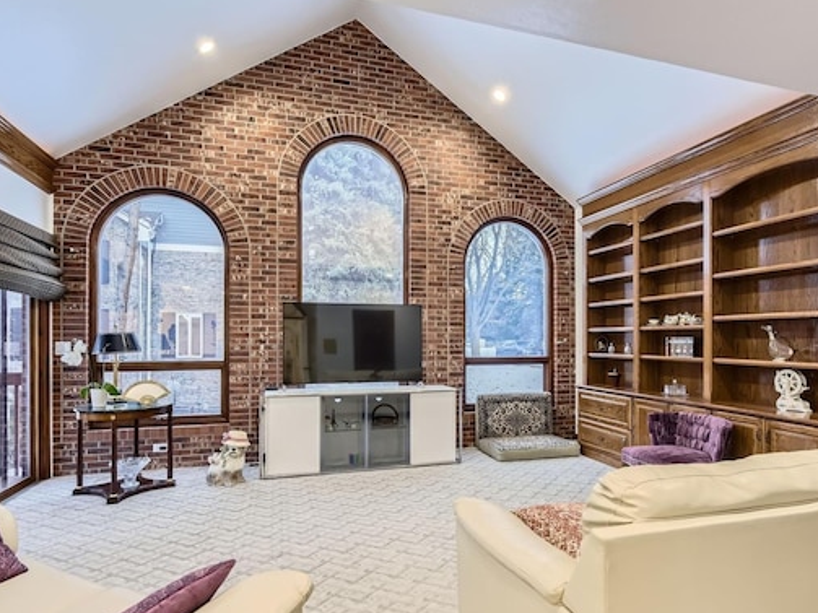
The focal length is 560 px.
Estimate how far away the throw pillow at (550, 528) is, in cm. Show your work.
Edges: (512, 512), (582, 512)
Physical size: about 26.1 cm
Apparent size = 582 - 512 = 70 px
Distance = focal length * physical size / apparent size = 560 * 26.1 / 70 = 208.8 cm
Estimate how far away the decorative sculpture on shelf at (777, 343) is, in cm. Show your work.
Edges: (762, 326), (791, 358)
Physical size: about 32.8 cm
Apparent size = sqrt((791 - 762)^2 + (358 - 326)^2) = 43 px
Distance = focal length * physical size / apparent size = 560 * 32.8 / 43 = 427.2 cm
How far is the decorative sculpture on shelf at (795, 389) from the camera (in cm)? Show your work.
Edges: (792, 369), (792, 416)
Physical size: about 33.4 cm
Apparent size = 416 - 369 = 47 px
Distance = focal length * physical size / apparent size = 560 * 33.4 / 47 = 398.0 cm
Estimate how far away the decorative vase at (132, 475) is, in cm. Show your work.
Edges: (118, 461), (151, 461)
Physical size: about 28.8 cm
Apparent size = 151 - 118 = 33 px
Distance = focal length * physical size / apparent size = 560 * 28.8 / 33 = 488.7 cm
